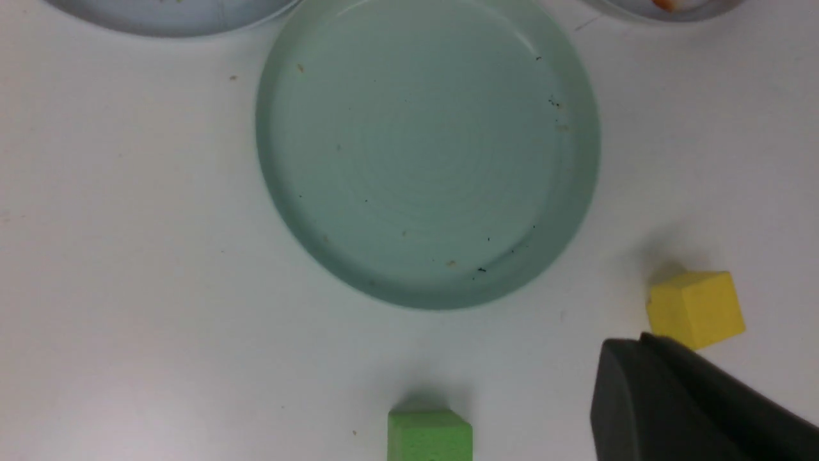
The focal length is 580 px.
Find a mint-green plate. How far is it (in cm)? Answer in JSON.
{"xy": [427, 148], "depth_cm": 32.4}
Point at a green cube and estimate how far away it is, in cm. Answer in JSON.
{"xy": [430, 435], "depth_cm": 27.3}
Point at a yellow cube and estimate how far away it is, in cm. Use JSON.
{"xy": [695, 307], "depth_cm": 31.4}
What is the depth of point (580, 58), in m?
0.341
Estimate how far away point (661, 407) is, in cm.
9.3
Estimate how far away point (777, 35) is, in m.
0.406
